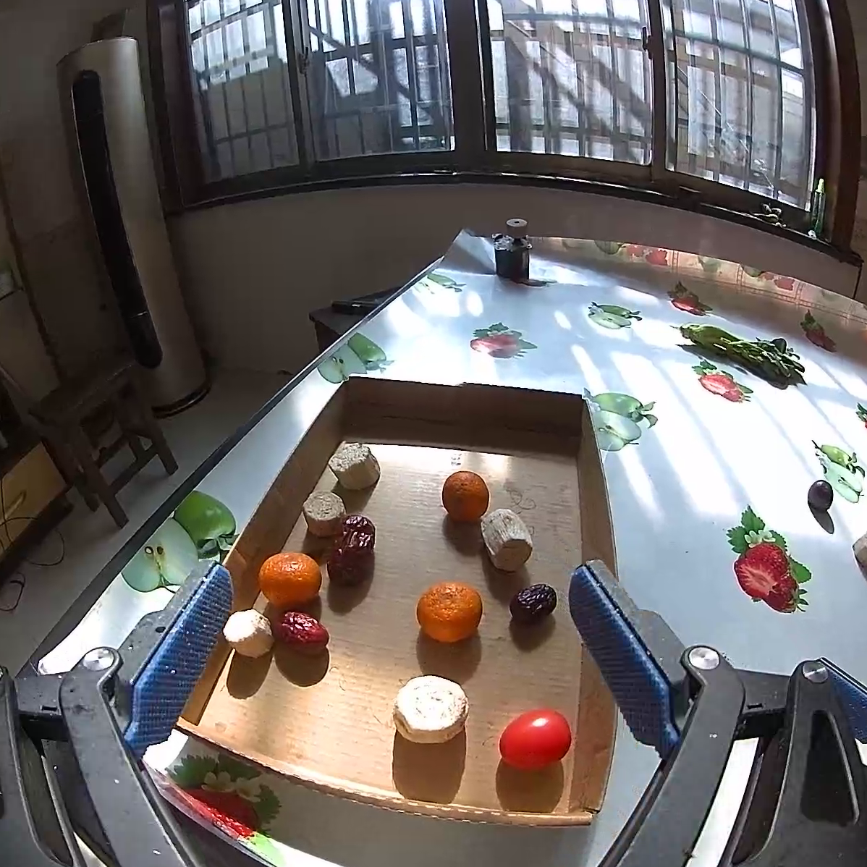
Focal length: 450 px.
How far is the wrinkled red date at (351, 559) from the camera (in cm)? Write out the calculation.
True span ≈ 4.3 cm
Endpoints: (343, 584), (365, 517)
Span in pixels = √((365 - 343)² + (584 - 517)²) = 71 px
Depth = focal length · true span / span in pixels = 450 · 4.3 / 71 = 27.3 cm
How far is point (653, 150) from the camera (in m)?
1.012
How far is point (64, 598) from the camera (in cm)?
105.4
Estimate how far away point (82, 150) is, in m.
1.106
